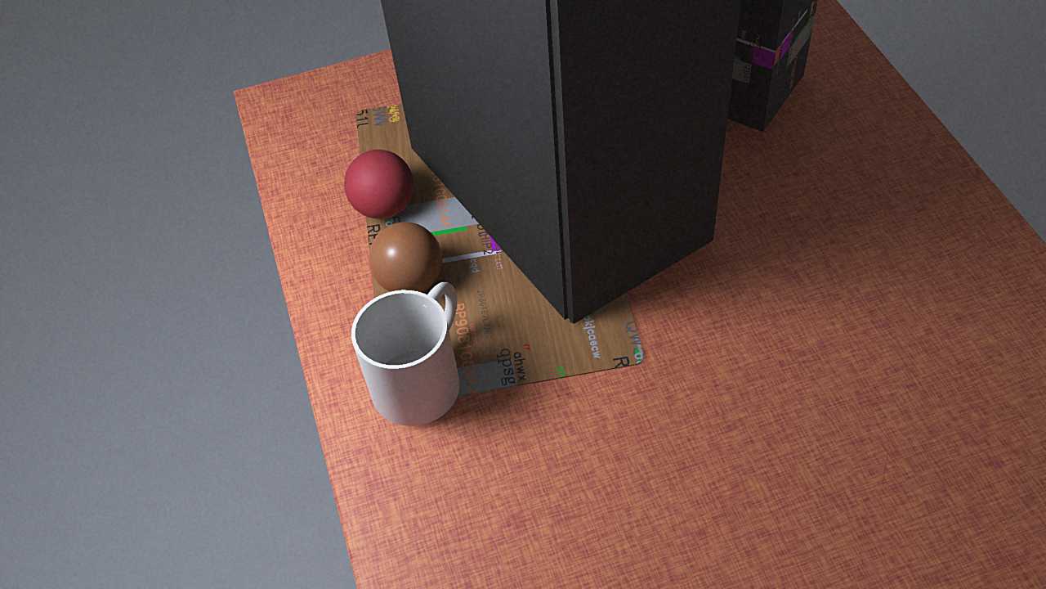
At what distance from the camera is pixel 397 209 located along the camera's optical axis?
1012mm

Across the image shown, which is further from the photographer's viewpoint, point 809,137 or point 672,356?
point 809,137

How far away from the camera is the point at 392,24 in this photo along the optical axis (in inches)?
37.63

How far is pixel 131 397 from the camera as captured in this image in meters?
1.753

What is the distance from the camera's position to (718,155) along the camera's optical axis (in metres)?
0.902

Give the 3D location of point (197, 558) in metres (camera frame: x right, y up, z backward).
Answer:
(-0.483, -0.391, -1.570)

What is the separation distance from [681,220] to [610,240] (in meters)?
0.083

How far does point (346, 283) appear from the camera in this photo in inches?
39.23

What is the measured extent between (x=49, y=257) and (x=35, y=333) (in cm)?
17.4

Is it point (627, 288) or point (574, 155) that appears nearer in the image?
point (574, 155)

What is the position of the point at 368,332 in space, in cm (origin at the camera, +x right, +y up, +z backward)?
(-12.9, -3.2, -88.2)

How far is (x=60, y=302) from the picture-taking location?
6.194ft

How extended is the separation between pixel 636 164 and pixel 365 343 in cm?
26.8

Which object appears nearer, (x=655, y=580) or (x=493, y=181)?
(x=655, y=580)

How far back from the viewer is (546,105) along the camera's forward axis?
0.756m

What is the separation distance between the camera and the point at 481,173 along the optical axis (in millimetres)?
947

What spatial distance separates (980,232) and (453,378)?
1.663 ft
